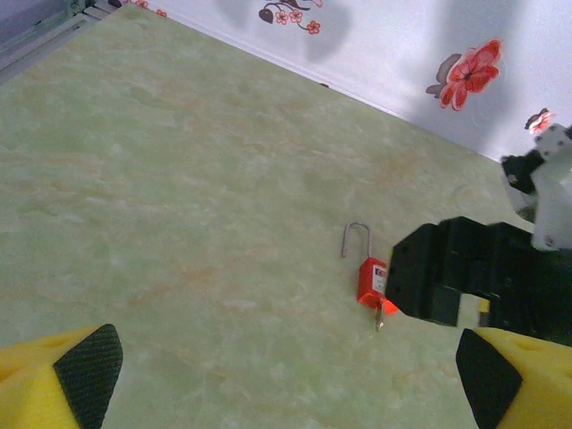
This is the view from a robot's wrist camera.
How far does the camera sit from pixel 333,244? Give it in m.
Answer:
0.381 meters.
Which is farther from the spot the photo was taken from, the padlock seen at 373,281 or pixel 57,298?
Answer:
The padlock seen at 373,281.
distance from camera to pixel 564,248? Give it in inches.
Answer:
7.5 inches.
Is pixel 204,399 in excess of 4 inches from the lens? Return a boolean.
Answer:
True
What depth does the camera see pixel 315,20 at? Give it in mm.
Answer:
533 millimeters.
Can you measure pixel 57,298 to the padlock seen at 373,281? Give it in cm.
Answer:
26.5 centimeters.
